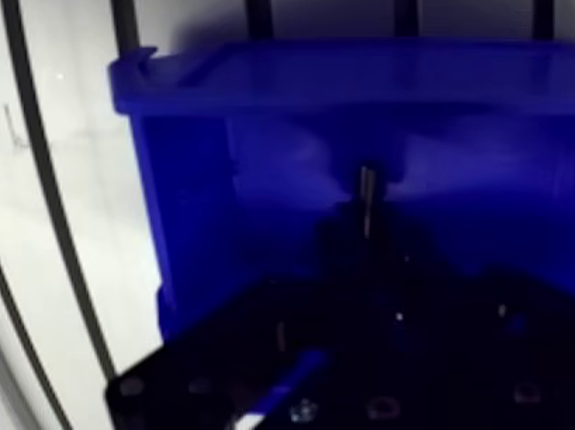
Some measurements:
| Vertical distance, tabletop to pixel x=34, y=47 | 0.0 inches |
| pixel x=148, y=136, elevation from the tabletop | 1.5 inches |
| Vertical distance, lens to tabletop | 7.3 inches |
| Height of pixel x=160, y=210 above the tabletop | 1.3 inches |
